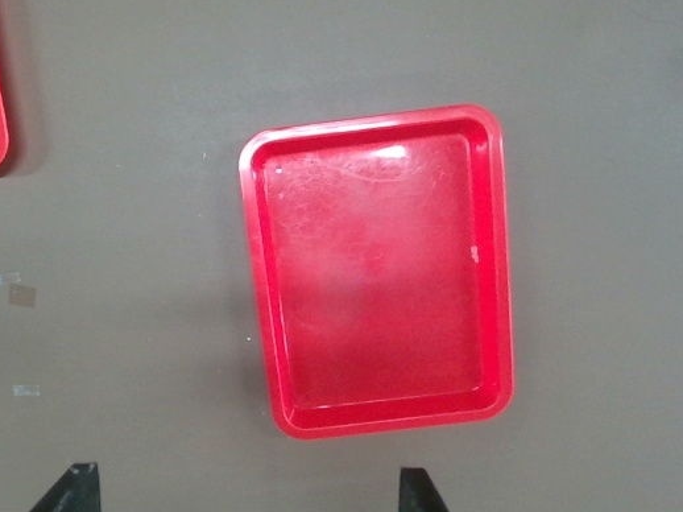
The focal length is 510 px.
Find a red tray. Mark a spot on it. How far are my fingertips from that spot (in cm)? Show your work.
Where the fingertips would meet: at (254, 478), depth ≈ 16.4 cm
Red tray: at (377, 224), depth ≈ 54.7 cm
Ahead = object depth - fingertip depth = 54.7 - 16.4 = 38.3 cm
Right of the fingertips ≈ 10.7 cm
Down from the fingertips ≈ -13.2 cm
Distance = √(ahead² + right² + down²) = √(38.3² + 10.7² + (-13.2)²) = 41.9 cm
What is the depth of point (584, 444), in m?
0.589
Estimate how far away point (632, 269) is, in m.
0.552
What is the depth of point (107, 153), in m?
0.540
